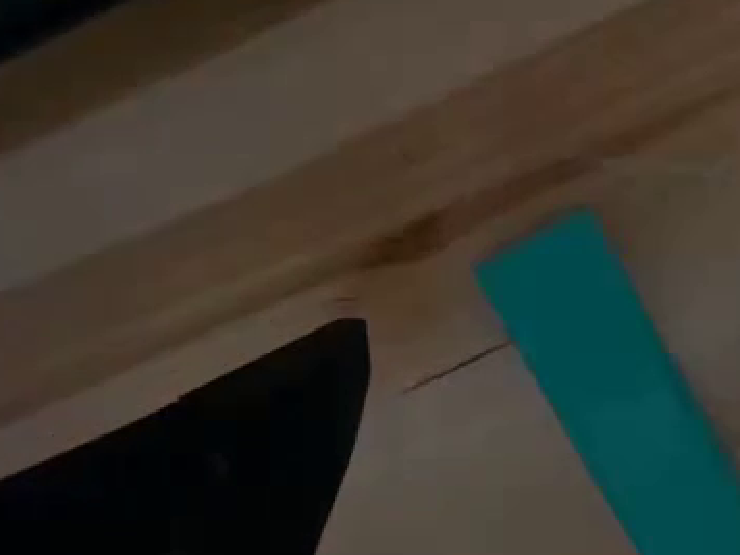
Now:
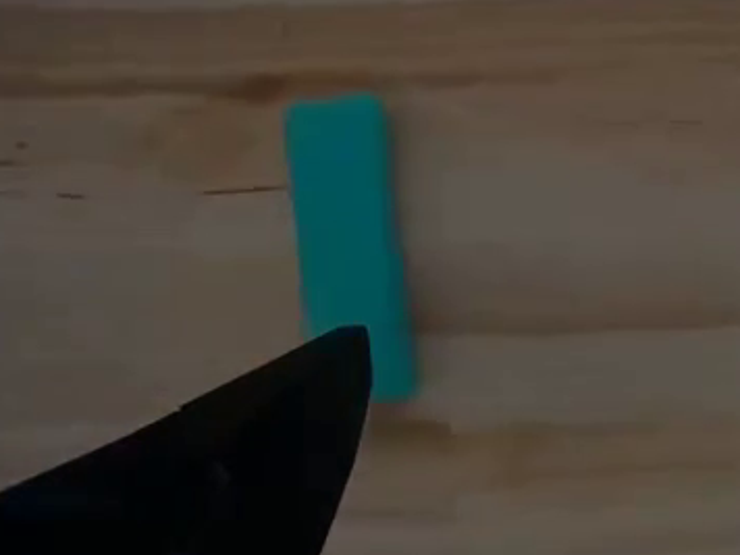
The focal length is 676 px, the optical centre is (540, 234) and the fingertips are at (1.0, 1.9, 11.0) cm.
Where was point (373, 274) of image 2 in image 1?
[658, 403]
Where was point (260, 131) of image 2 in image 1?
[447, 290]
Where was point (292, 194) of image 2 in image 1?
[519, 348]
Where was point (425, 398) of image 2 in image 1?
out of view
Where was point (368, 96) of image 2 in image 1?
[582, 213]
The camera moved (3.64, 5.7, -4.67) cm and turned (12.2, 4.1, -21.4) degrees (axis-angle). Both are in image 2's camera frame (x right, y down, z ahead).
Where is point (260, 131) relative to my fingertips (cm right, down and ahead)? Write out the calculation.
Match in image 1: (447, 290)
Lens distortion: small
Without the rotation = (447, 290) rotated by (-12.2, -4.1, 21.4) degrees = (352, 388)
Parallax in y = 388 - 131 = 257 px
Pixels from centre = 388 - 234 = 154 px
Depth = (focal length × move down - pixels from centre × move ahead) / parallax = (676 × 5.7 - 154 × (-4.67)) / 257 = (3853.2 - (-719.18)) / 257 = 4572.38 / 257 = 17.8 cm
Right of the camera = (x - centre x) × depth / focal length = (260 - 540) × 17.8 / 676 = -7.4 cm
Down from the camera = (y - centre y) × depth / focal length = (131 - 234) × 17.8 / 676 = -2.7 cm
Offset = (right, down, depth) - fingertips = (-7.4, -2.7, 17.8) - (1.0, 1.9, 11.0) = (-8.4, -4.6, 6.8) cm
If I closed now, would that point be between the fingertips? no
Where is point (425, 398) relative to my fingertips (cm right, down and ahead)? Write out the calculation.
Match in image 1: out of view, so can't triangulate
Depth by eye ≈ 17.3 cm
Right of the camera = (x - centre x) × depth / focal length = (425 - 540) × 17.3 / 676 = -2.9 cm
Down from the camera = (y - centre y) × depth / focal length = (398 - 234) × 17.3 / 676 = 4.2 cm
Offset = (right, down, depth) - fingertips = (-2.9, 4.2, 17.3) - (1.0, 1.9, 11.0) = (-3.9, 2.3, 6.3) cm
If I closed now, would that point be between the fingertips? no
